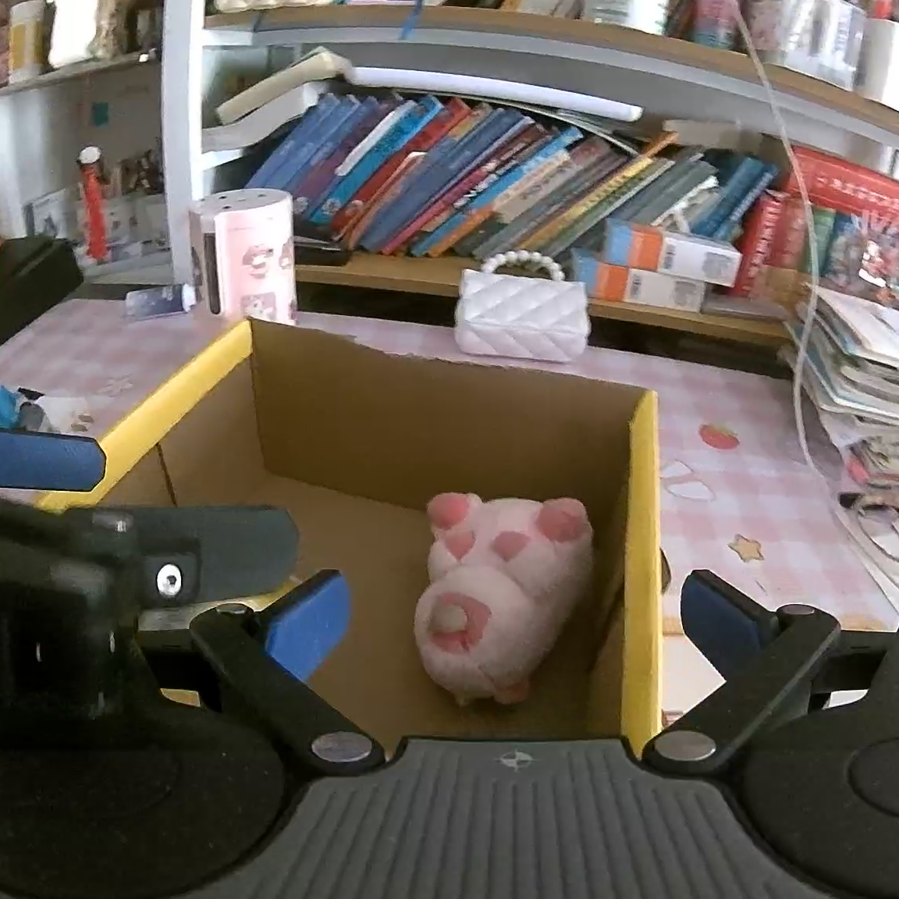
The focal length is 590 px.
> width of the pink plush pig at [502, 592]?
7.3 cm.
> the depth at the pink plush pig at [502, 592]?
25.2 cm.
